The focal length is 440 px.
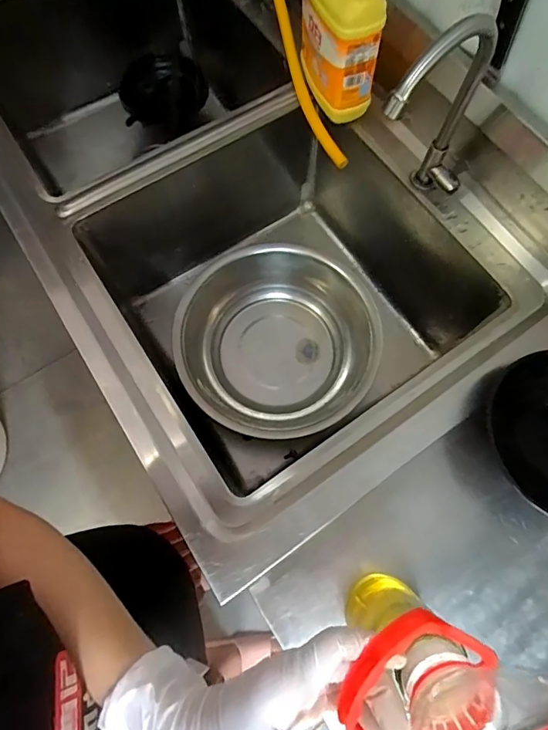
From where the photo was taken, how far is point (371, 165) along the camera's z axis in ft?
2.790

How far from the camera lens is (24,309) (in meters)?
1.421

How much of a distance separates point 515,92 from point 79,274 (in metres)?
0.633

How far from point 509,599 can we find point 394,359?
450 millimetres

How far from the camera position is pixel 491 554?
1.798 ft

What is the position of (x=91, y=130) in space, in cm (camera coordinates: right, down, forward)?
(-42.3, -54.5, 98.6)

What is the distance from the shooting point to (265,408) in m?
0.820

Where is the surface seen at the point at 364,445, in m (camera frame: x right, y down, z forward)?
(0.109, 0.096, 0.531)

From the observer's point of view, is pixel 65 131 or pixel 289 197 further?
pixel 65 131

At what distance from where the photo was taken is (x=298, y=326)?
875mm

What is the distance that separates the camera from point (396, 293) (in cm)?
100.1

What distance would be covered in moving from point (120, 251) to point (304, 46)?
433 millimetres

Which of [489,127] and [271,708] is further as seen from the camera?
[489,127]

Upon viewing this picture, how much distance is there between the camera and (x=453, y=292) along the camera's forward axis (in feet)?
3.045

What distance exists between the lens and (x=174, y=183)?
688 millimetres

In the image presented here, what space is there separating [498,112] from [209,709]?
0.738m

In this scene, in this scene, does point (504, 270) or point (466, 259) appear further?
point (466, 259)

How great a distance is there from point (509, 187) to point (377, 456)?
0.443m

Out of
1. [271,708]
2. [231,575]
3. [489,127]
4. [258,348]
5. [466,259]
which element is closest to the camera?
[271,708]

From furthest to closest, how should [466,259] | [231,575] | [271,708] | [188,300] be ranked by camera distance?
[188,300] > [466,259] > [231,575] > [271,708]

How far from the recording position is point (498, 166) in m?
0.626

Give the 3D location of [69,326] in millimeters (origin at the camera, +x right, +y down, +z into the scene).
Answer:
(-278, -53, 596)

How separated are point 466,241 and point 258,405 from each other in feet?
1.459
